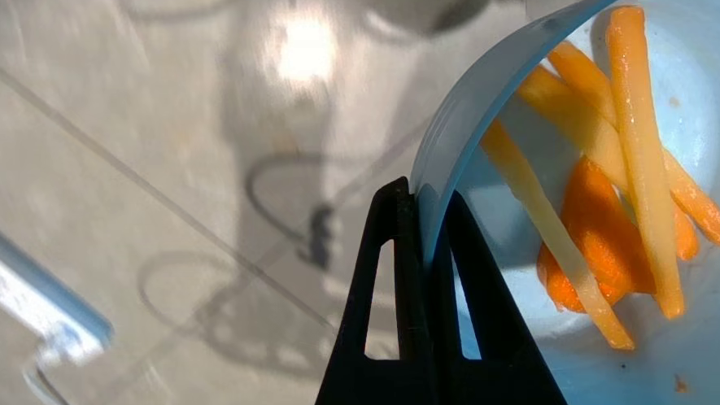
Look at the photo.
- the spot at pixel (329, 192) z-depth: 58 centimetres
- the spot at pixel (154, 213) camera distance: 60 centimetres
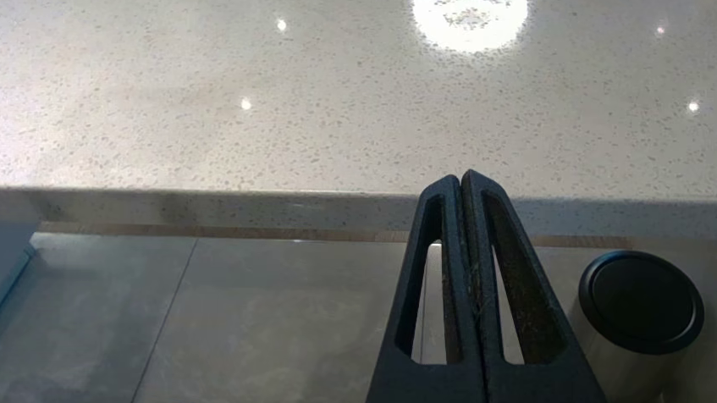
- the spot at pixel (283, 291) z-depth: 130 centimetres
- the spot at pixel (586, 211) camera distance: 34 centimetres
